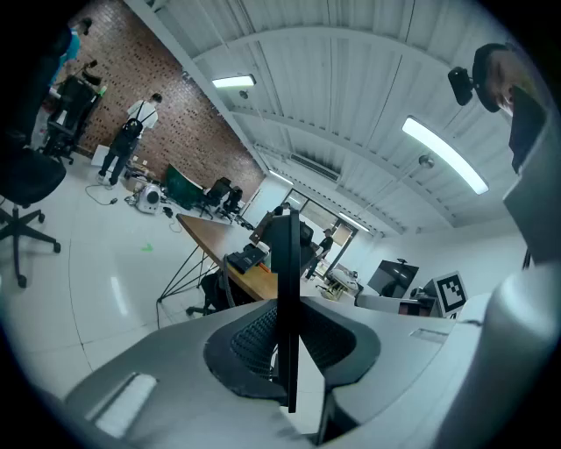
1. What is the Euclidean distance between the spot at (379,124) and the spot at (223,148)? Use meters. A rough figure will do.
3.8
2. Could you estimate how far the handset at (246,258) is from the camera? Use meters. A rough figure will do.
0.6
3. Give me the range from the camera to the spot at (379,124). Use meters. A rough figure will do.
1.3
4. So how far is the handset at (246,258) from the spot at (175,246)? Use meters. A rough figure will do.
1.4
